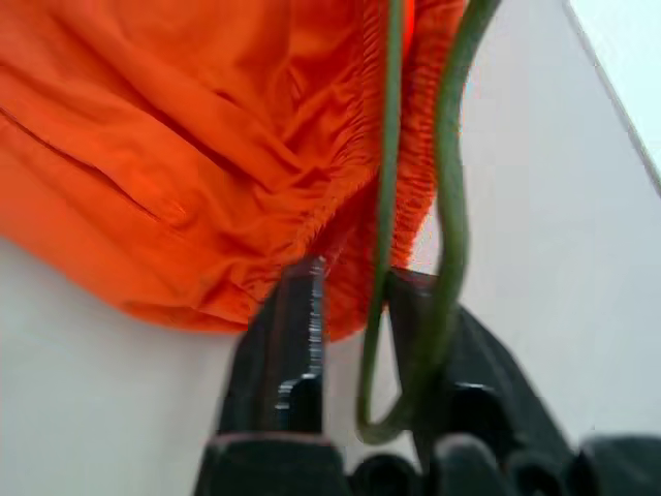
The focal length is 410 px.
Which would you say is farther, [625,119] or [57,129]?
[625,119]

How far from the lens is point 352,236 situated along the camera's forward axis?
11.6 cm

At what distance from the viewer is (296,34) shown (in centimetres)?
14.5

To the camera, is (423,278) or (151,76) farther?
(151,76)

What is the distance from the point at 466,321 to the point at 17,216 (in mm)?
140

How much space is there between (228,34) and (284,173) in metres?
0.06

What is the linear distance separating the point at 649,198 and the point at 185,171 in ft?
0.85

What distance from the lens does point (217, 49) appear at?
151mm

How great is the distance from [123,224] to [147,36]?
71 millimetres

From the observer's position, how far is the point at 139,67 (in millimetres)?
139

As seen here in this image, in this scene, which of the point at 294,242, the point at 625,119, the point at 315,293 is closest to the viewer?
the point at 315,293

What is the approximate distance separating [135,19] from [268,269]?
10.4 cm

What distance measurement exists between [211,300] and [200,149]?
5.4 cm

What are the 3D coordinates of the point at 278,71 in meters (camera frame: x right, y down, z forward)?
(-0.017, -0.065, 0.153)

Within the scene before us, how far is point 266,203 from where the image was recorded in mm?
137

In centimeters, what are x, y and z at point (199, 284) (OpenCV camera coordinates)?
(-3.8, 1.2, 12.5)

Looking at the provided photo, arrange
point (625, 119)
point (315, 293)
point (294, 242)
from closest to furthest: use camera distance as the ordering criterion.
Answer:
point (315, 293) < point (294, 242) < point (625, 119)

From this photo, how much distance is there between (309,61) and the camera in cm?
14.4

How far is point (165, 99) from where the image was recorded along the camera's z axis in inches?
5.49

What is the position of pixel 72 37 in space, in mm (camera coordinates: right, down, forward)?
(-86, -72, 139)

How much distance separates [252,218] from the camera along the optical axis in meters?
0.14

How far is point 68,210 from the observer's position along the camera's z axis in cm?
12.9
